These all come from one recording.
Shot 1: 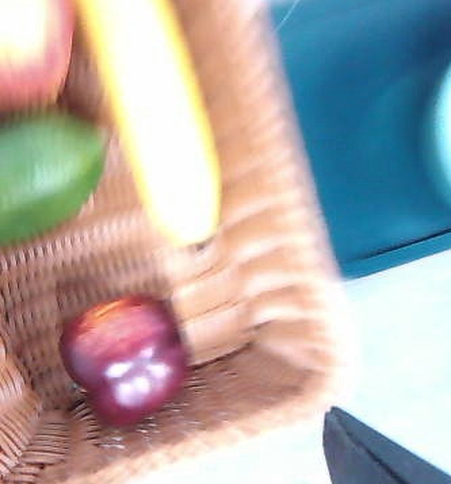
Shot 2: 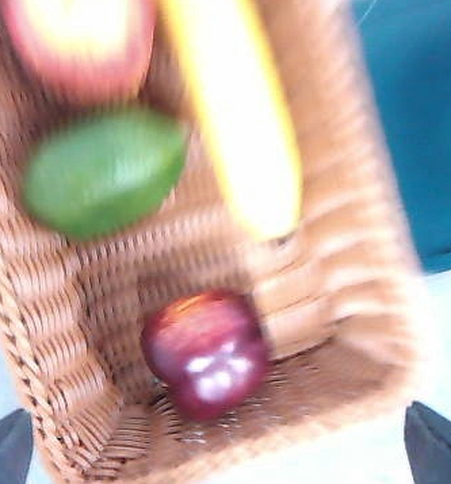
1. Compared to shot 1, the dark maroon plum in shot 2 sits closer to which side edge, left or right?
right
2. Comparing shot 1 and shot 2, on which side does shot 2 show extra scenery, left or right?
left
